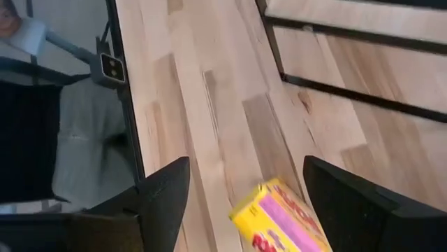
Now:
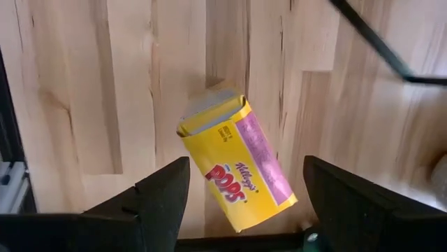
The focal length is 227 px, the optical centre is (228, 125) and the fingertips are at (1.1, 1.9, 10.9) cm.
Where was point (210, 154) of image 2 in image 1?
[249, 227]
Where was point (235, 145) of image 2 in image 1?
[262, 218]
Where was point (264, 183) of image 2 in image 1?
[291, 242]
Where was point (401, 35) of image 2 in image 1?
[422, 93]
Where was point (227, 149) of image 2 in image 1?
[257, 221]
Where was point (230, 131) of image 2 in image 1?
[255, 209]
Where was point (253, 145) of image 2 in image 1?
[275, 215]
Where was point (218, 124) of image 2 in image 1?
[248, 206]
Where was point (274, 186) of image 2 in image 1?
[301, 243]
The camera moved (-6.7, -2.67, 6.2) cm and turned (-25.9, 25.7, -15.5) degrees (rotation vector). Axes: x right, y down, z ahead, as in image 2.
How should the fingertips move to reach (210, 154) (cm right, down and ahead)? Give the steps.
Same point in image 1: (249, 227)
Lens distortion: small
With the camera's turn undone = (249, 227) rotated by (25.9, -25.7, 15.5) degrees = (131, 109)
Parallax in x = 131 − 210 = -79 px
Pixels from centre = 131 − 228 = -97 px
Depth = (focal length × move right − pixels from centre × move ahead) / parallax = (227 × (-6.7) − (-97) × 6.2) / (-79) = (-1520.9 − (-601.4)) / (-79) = -919.5 / (-79) = 11.6 cm
Right of the camera = (x − centre x) × depth / focal length = (210 − 228) × 11.6 / 227 = -0.9 cm
Down from the camera = (y − centre y) × depth / focal length = (154 − 125) × 11.6 / 227 = 1.5 cm
Offset = (right, down, depth) − fingertips = (-0.9, 1.5, 11.6) − (1.1, 1.9, 10.9) = (-2.0, -0.4, 0.7) cm
Between the fingers? maybe
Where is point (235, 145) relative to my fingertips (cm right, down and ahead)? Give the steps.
Same point in image 1: (262, 218)
Lens distortion: small
With the camera's turn undone = (262, 218) rotated by (25.9, -25.7, 15.5) degrees = (147, 103)
Parallax in x = 147 − 235 = -88 px
Pixels from centre = 147 − 228 = -81 px
Depth = (focal length × move right − pixels from centre × move ahead) / parallax = (227 × (-6.7) − (-81) × 6.2) / (-88) = (-1520.9 − (-502.2)) / (-88) = -1018.7 / (-88) = 11.6 cm
Right of the camera = (x − centre x) × depth / focal length = (235 − 228) × 11.6 / 227 = 0.4 cm
Down from the camera = (y − centre y) × depth / focal length = (145 − 125) × 11.6 / 227 = 1.0 cm
Offset = (right, down, depth) − fingertips = (0.4, 1.0, 11.6) − (1.1, 1.9, 10.9) = (-0.7, -0.9, 0.7) cm
Between the fingers? maybe
